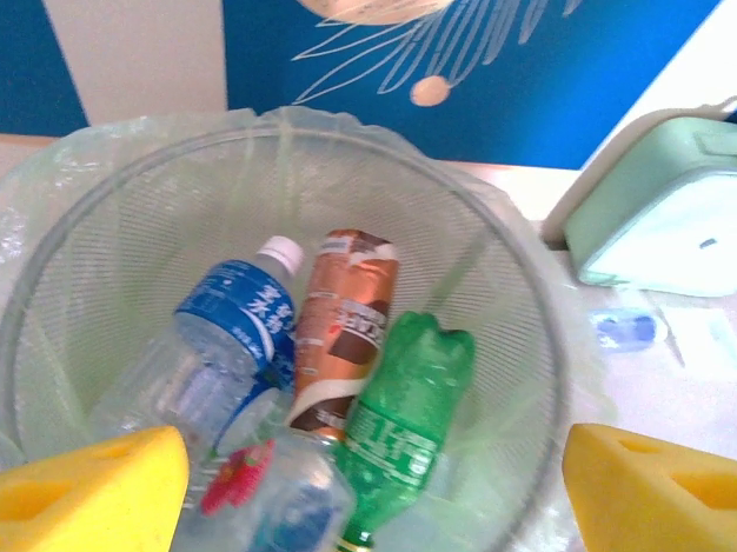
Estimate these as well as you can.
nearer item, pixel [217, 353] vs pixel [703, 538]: pixel [703, 538]
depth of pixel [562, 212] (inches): 25.1
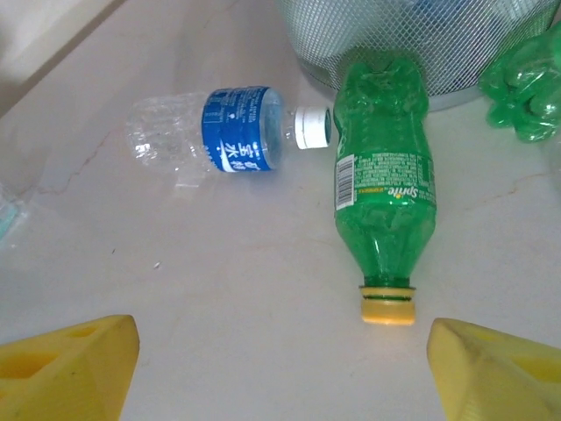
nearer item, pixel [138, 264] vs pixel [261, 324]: pixel [261, 324]
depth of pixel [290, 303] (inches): 9.1
